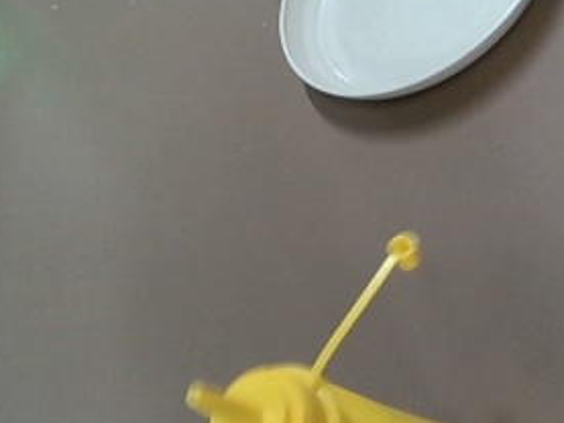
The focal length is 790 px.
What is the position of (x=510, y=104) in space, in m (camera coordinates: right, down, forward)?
(0.127, -0.060, 0.425)

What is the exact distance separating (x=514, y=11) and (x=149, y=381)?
316 millimetres

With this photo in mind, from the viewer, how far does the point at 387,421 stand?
284 millimetres

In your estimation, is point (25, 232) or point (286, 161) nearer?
point (286, 161)

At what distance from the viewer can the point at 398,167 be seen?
45.8cm

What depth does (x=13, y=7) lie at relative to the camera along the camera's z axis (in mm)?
875

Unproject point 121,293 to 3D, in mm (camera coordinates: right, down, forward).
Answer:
(-108, 57, 568)

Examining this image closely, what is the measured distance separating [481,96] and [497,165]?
0.049m

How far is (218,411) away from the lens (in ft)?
0.828

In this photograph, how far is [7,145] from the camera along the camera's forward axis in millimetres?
756

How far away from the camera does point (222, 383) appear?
1.558 feet

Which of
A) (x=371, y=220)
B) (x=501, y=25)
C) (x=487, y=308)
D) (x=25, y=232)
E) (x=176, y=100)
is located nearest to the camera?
(x=487, y=308)

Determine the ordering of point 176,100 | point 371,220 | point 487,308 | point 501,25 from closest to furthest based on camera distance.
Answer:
1. point 487,308
2. point 501,25
3. point 371,220
4. point 176,100

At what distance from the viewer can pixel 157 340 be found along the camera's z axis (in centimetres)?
52.5

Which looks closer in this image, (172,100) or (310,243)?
(310,243)

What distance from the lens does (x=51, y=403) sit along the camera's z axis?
56.5cm

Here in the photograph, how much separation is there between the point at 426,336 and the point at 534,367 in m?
0.062

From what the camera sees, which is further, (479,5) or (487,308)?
(479,5)

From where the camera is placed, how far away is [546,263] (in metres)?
0.373

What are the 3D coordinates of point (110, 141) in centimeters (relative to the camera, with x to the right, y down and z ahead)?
(-13.2, -5.5, 65.5)

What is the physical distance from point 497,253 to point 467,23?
0.150 m

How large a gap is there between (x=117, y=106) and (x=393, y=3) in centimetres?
26.6

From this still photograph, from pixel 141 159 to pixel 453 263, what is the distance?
29.4cm
